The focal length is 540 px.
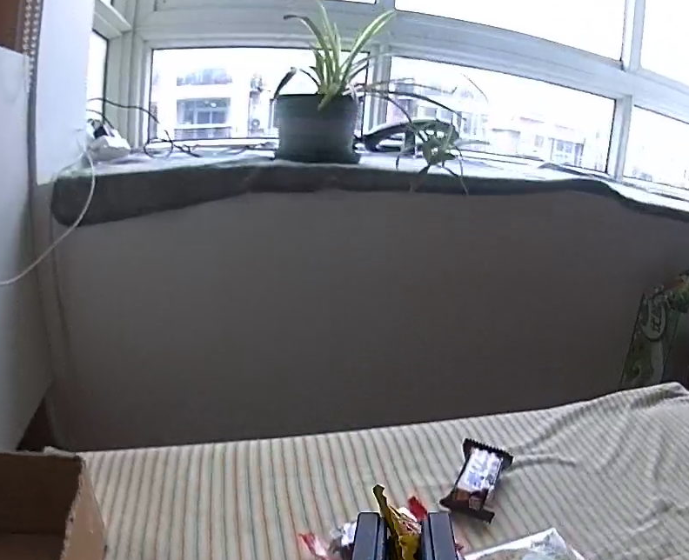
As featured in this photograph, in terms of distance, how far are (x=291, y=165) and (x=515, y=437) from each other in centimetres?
51.4

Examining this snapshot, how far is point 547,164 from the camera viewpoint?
157.0 cm

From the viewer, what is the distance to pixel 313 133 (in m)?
0.842

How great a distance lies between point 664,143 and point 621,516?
1879 mm

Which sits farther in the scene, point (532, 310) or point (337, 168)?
point (532, 310)

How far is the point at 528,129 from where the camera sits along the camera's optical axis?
1665 millimetres

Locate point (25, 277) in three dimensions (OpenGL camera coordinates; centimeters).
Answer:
(-46.5, 2.6, -68.7)

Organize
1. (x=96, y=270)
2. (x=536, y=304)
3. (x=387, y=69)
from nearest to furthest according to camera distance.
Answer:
(x=96, y=270)
(x=536, y=304)
(x=387, y=69)

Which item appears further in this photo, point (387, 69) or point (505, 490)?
point (387, 69)

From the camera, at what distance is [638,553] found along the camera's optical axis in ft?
0.960

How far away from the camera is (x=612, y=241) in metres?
0.921

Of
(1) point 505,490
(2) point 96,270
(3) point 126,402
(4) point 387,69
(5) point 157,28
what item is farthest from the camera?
(4) point 387,69

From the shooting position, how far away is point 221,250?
0.785 metres

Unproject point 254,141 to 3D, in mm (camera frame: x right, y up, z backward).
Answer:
(-245, 381, -1412)

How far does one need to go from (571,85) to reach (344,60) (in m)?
1.103

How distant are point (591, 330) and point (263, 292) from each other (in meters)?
0.631

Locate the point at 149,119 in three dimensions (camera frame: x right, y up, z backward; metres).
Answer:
(-0.555, 0.474, -1.418)

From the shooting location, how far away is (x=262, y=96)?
1476mm

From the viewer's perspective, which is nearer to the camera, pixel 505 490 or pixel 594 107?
pixel 505 490

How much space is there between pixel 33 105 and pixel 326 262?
52.2 cm

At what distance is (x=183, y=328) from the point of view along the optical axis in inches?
31.69

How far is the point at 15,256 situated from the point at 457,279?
0.683m

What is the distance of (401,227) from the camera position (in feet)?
2.717
